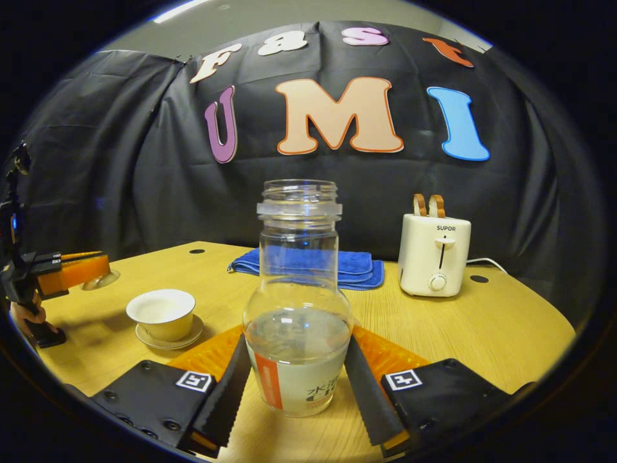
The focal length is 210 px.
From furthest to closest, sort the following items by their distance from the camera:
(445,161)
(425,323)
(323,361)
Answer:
(445,161)
(425,323)
(323,361)

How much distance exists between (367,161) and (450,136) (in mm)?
271

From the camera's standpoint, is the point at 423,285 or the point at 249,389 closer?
the point at 249,389

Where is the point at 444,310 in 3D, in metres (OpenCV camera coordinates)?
(0.231, 0.147, 0.266)

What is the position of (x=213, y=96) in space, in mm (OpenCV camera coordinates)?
(-406, -683, 643)

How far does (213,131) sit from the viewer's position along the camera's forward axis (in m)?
0.666

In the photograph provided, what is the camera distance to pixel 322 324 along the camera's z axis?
88 millimetres

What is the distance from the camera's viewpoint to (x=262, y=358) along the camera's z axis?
0.082 meters

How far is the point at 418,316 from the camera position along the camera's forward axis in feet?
0.863

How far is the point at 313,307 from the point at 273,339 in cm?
2.6

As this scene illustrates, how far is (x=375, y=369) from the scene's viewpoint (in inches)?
2.97

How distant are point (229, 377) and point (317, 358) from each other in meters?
0.044

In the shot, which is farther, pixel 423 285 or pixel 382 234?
pixel 382 234

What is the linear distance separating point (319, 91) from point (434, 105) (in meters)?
0.358

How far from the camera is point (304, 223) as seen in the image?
0.087m

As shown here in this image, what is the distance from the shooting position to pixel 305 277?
9.1cm

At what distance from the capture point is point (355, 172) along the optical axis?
0.534m

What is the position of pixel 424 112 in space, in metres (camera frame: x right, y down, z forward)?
(0.336, -0.389, 0.423)

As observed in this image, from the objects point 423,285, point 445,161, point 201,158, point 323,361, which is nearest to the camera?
point 323,361

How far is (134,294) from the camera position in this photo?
26.6cm

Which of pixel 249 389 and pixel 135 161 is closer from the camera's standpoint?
pixel 249 389

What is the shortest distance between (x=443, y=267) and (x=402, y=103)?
0.514 metres

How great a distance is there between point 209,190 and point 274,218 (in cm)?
75.7
